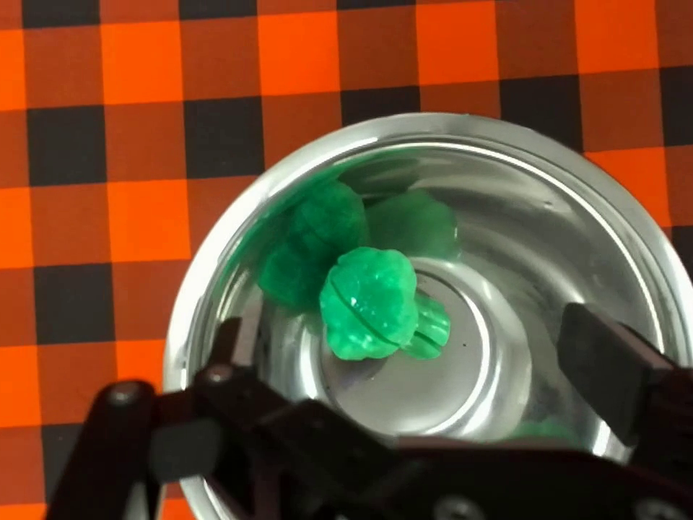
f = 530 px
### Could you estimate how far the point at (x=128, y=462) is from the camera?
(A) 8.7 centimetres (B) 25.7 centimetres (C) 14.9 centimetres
A

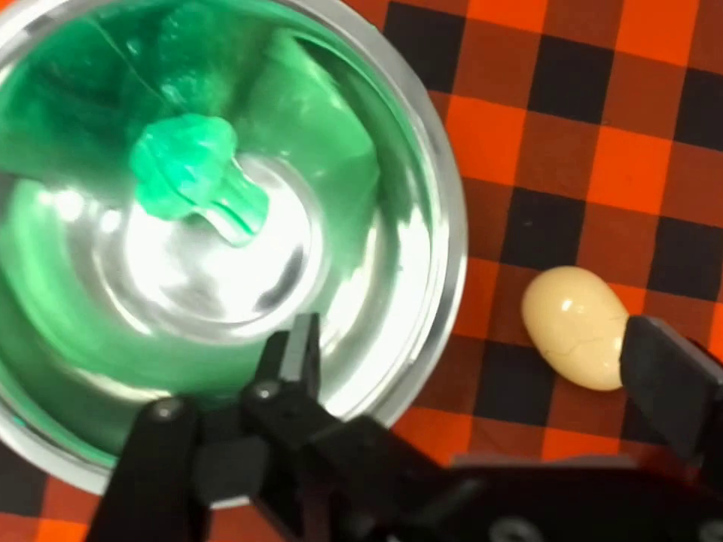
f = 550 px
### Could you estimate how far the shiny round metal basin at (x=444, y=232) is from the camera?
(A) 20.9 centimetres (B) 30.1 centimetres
A

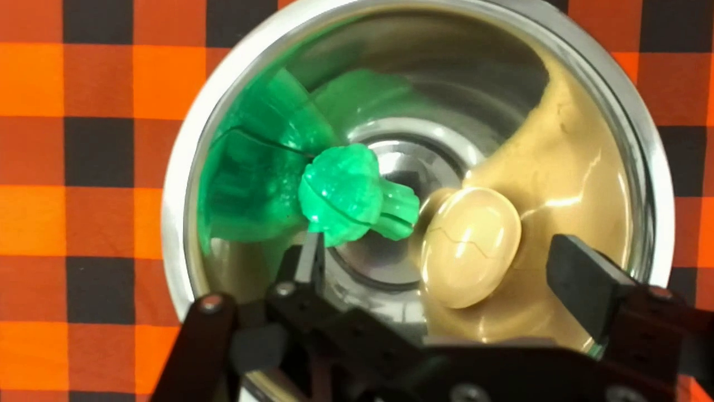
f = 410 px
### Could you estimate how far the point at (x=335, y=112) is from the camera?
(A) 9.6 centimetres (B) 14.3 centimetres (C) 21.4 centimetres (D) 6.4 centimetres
C

